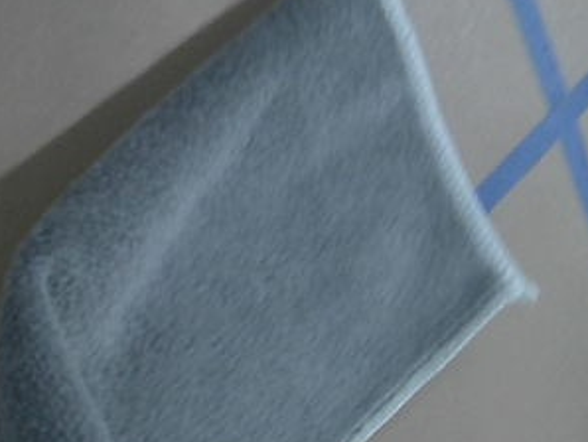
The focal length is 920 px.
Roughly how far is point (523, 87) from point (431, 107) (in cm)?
4.4

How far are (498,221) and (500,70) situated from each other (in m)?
0.046

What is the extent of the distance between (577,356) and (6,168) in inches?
8.64

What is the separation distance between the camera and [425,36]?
0.895 ft

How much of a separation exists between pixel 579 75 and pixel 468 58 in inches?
2.05

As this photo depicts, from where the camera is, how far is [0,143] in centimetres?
20.0

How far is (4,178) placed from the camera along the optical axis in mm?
202

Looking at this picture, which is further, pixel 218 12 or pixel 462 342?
pixel 462 342

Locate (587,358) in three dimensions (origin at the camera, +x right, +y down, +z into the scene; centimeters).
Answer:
(10.4, 5.0, 33.9)

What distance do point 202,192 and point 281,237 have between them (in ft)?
0.095

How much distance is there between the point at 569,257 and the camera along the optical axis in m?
0.325

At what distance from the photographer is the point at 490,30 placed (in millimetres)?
289

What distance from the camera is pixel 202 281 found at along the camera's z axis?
0.756ft

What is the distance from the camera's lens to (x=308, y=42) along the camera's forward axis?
0.241 m

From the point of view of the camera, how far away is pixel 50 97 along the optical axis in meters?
0.207

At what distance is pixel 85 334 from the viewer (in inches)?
8.18

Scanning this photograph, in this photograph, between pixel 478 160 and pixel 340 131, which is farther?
pixel 478 160

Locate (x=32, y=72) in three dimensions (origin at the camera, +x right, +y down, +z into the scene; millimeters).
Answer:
(-58, -33, 203)

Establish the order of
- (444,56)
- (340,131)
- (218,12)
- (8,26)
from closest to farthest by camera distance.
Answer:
(8,26) < (218,12) < (340,131) < (444,56)

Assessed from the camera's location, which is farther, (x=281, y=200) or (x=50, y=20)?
(x=281, y=200)

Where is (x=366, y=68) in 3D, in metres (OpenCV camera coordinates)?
(0.019, -0.040, 0.253)

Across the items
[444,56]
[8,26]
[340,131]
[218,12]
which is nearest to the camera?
[8,26]
